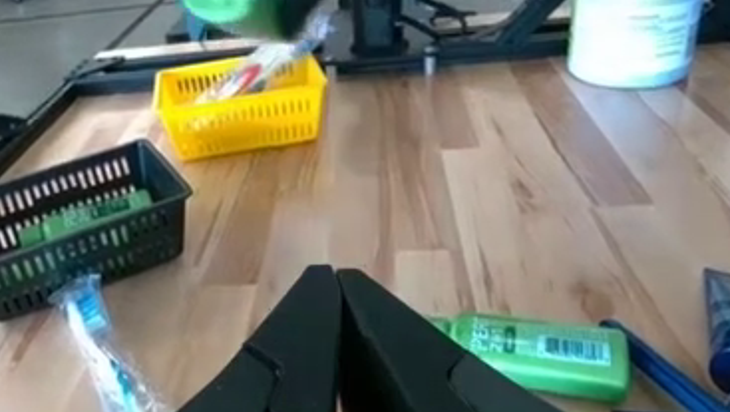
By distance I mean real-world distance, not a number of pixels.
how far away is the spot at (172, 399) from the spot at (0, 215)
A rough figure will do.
About 221 millimeters.

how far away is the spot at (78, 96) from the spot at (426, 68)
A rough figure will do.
About 414 millimeters.

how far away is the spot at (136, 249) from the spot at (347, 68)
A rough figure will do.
About 388 millimeters.

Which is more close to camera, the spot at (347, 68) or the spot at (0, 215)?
The spot at (0, 215).

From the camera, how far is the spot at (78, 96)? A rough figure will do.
About 741 millimeters.

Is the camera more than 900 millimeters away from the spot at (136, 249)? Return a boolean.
False

